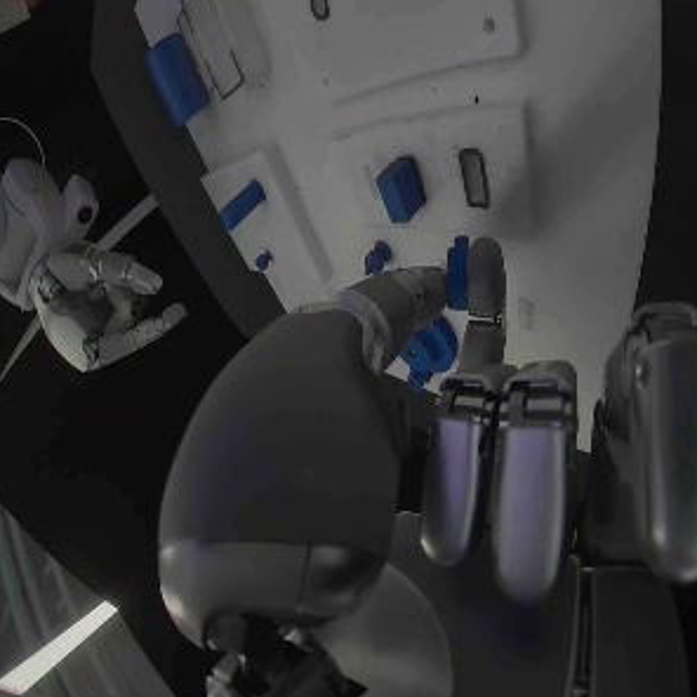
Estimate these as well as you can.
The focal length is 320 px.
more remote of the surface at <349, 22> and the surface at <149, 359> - The surface at <149, 359>.
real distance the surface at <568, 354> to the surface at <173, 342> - 1393 mm.
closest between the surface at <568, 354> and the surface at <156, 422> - The surface at <568, 354>.
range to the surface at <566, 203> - 111 mm.
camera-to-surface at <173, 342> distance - 1253 mm.
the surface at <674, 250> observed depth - 87 mm.
